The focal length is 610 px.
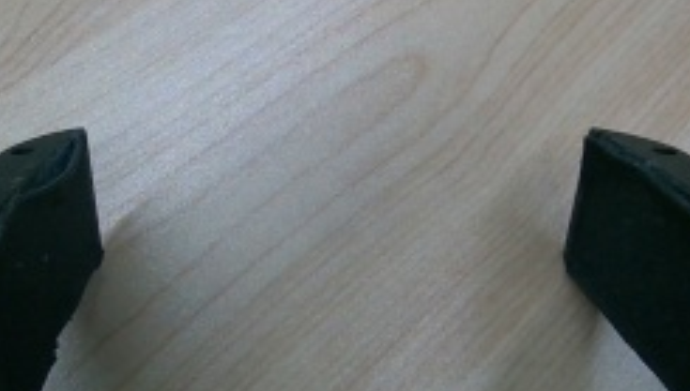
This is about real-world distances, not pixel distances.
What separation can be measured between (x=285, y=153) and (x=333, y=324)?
0.031m

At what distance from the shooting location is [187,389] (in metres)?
0.092

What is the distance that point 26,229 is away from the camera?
0.224ft

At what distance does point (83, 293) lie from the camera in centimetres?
8.9

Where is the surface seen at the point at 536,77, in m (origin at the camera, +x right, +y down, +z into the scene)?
(0.036, -0.023, 0.119)

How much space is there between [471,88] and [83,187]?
7.2 centimetres

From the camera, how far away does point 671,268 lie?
0.250ft

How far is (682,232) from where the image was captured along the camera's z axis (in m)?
0.074

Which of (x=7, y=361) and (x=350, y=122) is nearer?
(x=7, y=361)

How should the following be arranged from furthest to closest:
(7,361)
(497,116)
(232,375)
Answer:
(497,116) → (232,375) → (7,361)

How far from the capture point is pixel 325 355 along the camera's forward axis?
96 millimetres

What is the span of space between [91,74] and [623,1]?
107 millimetres

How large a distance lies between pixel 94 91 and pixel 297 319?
56 millimetres

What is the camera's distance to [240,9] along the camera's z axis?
119 mm

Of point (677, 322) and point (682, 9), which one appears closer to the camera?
point (677, 322)

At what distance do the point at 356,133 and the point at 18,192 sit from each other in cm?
6.0

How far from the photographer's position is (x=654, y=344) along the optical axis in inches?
3.19

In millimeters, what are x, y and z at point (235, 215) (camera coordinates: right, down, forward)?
(-19, 3, 103)

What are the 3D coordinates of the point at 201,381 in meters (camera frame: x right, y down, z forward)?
(-0.022, 0.029, 0.093)

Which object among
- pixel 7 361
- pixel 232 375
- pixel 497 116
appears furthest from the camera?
pixel 497 116

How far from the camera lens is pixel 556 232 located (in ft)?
0.354

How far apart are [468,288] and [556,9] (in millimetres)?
62

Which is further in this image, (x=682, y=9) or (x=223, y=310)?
(x=682, y=9)
